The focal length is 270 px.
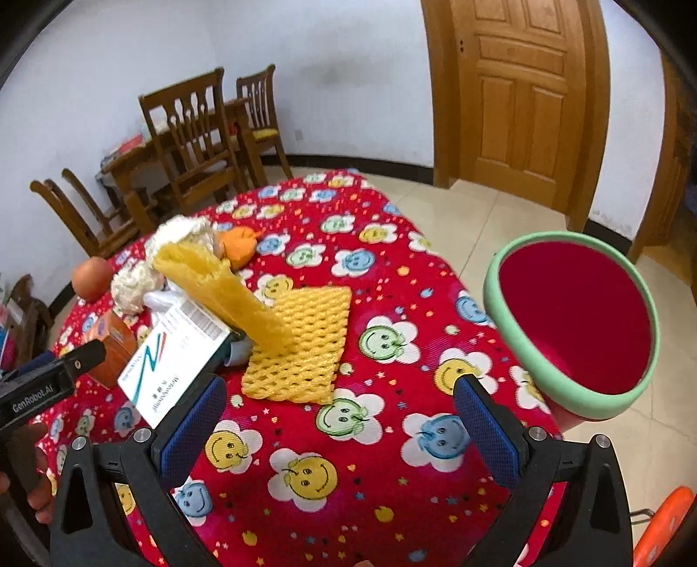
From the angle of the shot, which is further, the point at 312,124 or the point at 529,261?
the point at 312,124

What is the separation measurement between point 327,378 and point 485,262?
108.2cm

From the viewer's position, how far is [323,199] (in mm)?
338

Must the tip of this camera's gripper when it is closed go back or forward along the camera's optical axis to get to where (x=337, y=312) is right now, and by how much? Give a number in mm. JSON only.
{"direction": "forward", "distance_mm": 43}

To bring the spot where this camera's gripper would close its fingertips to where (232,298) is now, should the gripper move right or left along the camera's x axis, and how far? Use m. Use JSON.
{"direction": "left", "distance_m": 0.050}

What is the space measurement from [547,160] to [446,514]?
5.814ft

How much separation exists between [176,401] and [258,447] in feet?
0.194

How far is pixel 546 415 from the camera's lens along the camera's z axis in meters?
0.115

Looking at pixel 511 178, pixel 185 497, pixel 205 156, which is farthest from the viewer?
pixel 511 178

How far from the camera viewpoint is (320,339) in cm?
16.4

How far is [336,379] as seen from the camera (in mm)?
161

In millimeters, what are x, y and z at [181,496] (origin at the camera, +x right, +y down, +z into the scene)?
(-98, 120, 109)

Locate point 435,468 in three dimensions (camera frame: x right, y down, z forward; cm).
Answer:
(4.8, 8.7, 11.3)

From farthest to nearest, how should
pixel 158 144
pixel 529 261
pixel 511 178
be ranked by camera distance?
1. pixel 511 178
2. pixel 158 144
3. pixel 529 261

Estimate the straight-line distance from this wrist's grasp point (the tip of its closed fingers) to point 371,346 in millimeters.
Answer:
48

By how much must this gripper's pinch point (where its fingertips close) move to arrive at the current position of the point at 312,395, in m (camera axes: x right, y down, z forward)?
(-0.017, 0.017, 0.012)

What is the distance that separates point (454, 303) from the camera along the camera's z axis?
0.186 metres

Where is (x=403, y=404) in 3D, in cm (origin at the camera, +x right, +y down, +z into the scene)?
(3.4, 5.9, 14.1)

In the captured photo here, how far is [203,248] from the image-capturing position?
0.111 metres

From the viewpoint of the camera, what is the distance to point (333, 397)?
15.2cm

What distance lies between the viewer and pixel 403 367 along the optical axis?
160mm

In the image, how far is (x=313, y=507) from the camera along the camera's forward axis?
10.8 cm

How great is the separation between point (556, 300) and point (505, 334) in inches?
8.92

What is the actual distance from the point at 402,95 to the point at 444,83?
0.269 metres

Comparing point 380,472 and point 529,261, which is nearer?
point 380,472

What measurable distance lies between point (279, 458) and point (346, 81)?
1.913 metres

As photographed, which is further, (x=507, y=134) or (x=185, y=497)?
(x=507, y=134)
